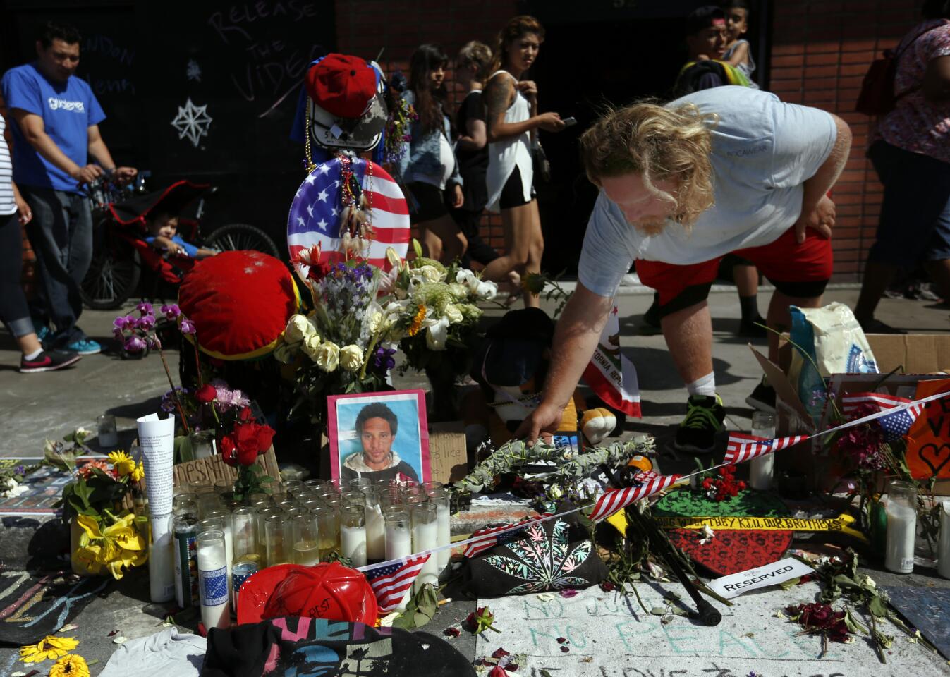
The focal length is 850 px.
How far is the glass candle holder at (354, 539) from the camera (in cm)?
266.8
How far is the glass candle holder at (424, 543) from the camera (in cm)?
267.2
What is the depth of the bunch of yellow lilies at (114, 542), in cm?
273.6
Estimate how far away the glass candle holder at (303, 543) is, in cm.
260.5
